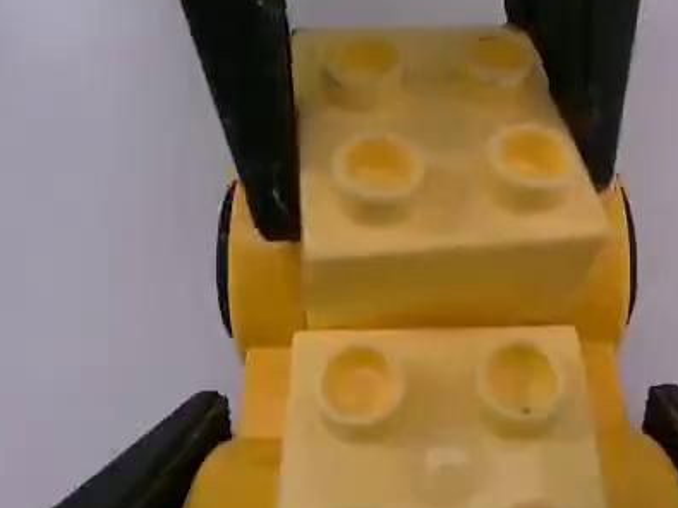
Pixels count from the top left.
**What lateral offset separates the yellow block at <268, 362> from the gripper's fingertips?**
2.3 centimeters to the left

